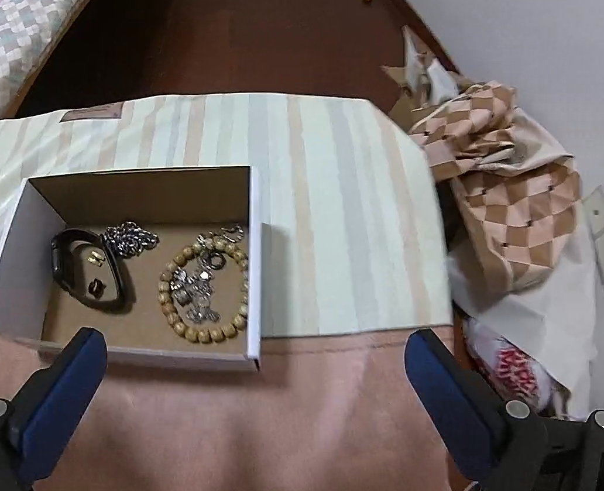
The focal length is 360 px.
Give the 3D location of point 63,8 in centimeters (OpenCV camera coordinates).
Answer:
(-48.9, -50.5, 51.4)

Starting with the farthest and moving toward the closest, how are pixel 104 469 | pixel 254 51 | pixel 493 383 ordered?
pixel 254 51 → pixel 493 383 → pixel 104 469

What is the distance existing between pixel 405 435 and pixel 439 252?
14.7 centimetres

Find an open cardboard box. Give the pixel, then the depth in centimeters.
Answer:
(12,241), 19.4 centimeters

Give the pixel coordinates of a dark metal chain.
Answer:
(130, 236)

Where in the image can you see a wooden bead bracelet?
(202, 294)

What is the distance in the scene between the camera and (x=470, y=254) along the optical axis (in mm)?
659

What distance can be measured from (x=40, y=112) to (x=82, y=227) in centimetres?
104.7

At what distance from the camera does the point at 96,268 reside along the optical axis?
25.6 cm

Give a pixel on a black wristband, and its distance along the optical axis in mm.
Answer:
(91,270), 254 mm

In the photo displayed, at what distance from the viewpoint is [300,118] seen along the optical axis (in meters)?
0.334

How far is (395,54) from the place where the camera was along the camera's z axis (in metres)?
1.158

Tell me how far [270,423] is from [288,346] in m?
0.056

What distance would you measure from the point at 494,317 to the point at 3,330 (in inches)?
28.40

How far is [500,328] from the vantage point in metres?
0.594

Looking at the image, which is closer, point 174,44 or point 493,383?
point 493,383

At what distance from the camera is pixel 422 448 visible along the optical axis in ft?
0.721

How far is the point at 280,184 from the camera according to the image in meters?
0.304

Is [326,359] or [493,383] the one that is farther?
[493,383]

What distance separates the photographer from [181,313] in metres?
0.250

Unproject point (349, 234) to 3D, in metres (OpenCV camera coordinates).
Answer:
(0.038, -0.009, 0.287)
